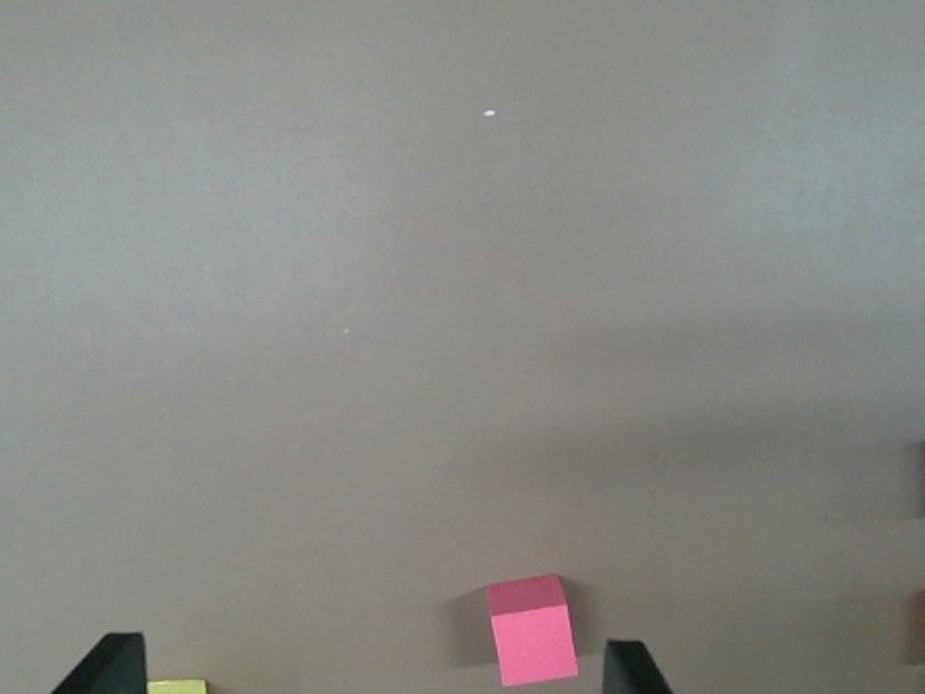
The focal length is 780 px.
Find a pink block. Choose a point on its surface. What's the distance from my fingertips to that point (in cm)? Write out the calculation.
Where the fingertips would meet: at (376, 679), depth ≈ 16.4 cm
Pink block: at (528, 608), depth ≈ 60.3 cm
Forward = object depth - fingertip depth = 60.3 - 16.4 = 43.9 cm
Right of the fingertips ≈ 9.0 cm
Down from the fingertips ≈ 11.1 cm
Total distance = √(forward² + right² + down²) = √(43.9² + 9.0² + 11.1²) = 46.2 cm
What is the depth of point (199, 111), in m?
0.604
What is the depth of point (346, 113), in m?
0.603
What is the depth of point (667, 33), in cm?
59.0
